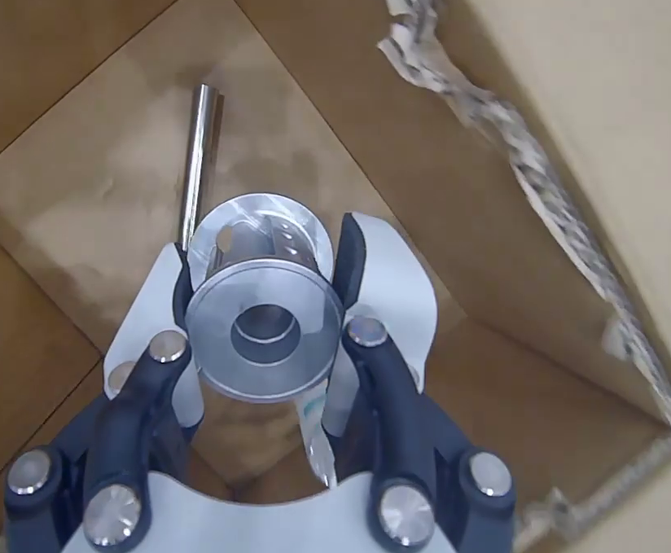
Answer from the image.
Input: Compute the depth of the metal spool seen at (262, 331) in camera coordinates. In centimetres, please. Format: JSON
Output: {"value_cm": 10.7}
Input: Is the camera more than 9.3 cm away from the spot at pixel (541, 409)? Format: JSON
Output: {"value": true}
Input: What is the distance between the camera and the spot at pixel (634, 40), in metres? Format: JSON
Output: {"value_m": 0.117}
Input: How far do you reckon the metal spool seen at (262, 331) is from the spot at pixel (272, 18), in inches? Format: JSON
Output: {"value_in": 7.1}
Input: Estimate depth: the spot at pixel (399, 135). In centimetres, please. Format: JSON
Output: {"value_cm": 18.2}
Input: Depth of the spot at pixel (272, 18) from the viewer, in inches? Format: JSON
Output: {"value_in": 7.8}
